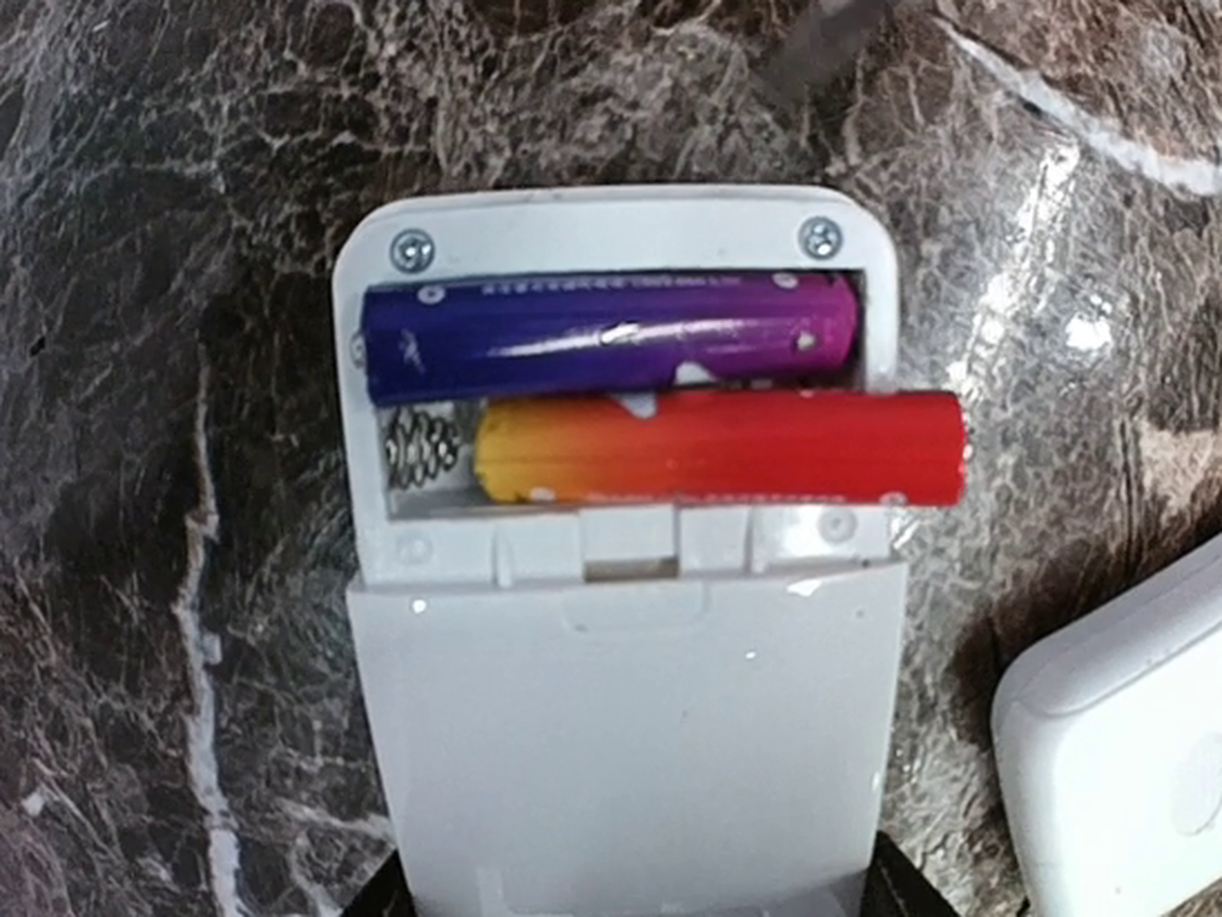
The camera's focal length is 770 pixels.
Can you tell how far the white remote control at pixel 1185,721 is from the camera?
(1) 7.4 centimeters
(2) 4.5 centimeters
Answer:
(1)
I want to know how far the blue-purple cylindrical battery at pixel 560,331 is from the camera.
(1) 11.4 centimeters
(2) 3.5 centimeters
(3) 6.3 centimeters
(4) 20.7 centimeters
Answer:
(3)
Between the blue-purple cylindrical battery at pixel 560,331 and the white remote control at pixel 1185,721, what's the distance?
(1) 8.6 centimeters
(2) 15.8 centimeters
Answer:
(1)
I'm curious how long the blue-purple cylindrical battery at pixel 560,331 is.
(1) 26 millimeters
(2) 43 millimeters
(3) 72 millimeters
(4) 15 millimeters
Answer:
(2)
